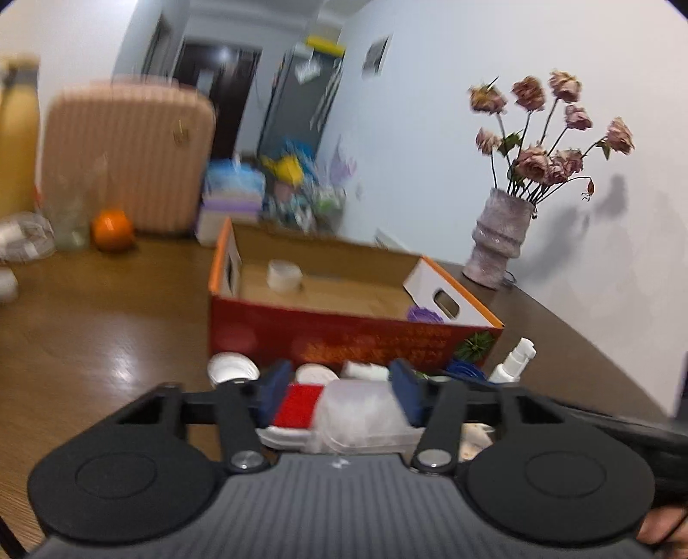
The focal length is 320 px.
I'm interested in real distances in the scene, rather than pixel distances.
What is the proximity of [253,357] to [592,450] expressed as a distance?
10.64 inches

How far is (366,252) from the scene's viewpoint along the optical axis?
50.8 centimetres

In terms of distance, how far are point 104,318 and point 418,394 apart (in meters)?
0.315

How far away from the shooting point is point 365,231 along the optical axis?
185.6cm

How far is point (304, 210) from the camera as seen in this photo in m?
2.217

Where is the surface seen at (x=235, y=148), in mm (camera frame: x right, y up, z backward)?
(-1528, 1964, -4073)

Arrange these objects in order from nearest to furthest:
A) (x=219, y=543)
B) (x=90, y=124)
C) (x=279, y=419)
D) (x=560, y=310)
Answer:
(x=219, y=543) < (x=279, y=419) < (x=90, y=124) < (x=560, y=310)

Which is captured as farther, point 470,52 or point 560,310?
point 470,52

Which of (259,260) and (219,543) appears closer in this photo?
(219,543)

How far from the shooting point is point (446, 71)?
4.037ft

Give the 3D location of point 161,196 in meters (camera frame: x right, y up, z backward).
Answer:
(-0.282, 0.142, -0.428)

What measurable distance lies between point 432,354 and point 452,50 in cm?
154.8

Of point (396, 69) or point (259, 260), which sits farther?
point (396, 69)

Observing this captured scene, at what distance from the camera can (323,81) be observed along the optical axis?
258.6 centimetres

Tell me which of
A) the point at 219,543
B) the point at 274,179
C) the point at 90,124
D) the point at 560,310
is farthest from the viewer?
the point at 274,179

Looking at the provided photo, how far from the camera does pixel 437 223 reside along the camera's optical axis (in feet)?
4.186

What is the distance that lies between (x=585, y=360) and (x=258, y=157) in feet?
9.893

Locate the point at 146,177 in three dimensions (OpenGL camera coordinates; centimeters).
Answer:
(-30.0, 16.8, -40.3)

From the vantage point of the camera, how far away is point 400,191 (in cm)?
155.8

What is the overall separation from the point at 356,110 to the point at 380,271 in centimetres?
209.8

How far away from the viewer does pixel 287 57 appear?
7.828 feet

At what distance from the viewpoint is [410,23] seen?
151.6cm

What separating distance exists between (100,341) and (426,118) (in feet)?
5.157
